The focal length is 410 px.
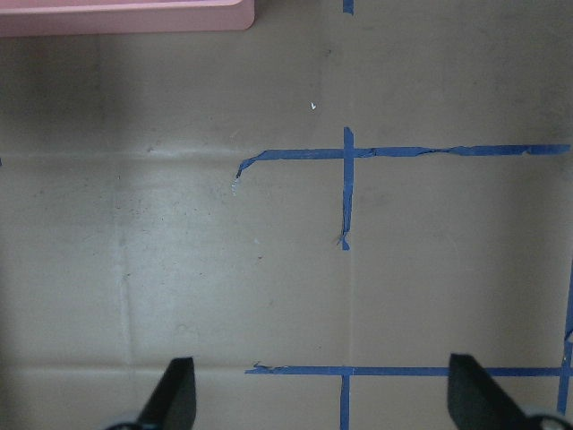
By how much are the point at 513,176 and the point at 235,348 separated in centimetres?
35.0

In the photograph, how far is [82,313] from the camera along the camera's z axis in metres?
0.468

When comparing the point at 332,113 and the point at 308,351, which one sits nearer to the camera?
the point at 332,113

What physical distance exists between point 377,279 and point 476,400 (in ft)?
1.070

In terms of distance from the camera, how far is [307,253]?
445mm

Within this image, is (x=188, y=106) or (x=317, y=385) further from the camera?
(x=317, y=385)

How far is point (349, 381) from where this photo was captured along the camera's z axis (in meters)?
0.467

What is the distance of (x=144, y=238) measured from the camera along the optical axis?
1.478 ft

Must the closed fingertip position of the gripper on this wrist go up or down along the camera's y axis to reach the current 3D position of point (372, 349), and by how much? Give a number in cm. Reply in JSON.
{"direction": "down", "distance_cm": 9.3}

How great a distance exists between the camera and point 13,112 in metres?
0.434

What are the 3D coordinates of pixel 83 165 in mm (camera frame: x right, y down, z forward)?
(-222, -50, 440)

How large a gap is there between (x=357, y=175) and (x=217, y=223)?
0.158 meters

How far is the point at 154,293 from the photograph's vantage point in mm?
460

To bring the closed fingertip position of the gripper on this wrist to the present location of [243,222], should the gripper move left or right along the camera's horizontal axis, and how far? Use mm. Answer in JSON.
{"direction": "left", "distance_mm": 62}

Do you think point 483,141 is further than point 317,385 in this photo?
No

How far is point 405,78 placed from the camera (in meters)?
0.412

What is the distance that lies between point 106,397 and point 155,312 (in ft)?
0.411

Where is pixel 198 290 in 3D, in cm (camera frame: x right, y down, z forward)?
(-10.3, 8.7, 45.7)

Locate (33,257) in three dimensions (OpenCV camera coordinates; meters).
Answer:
(-0.288, 0.050, 0.460)

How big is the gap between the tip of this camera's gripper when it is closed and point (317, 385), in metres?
0.340

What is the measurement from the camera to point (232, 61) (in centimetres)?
41.7

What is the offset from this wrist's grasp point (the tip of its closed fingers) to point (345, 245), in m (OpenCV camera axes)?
(0.046, -0.025, 0.282)

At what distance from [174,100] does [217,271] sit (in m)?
0.186

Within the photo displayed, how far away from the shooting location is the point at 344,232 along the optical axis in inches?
17.32

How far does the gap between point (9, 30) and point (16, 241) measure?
0.220 meters
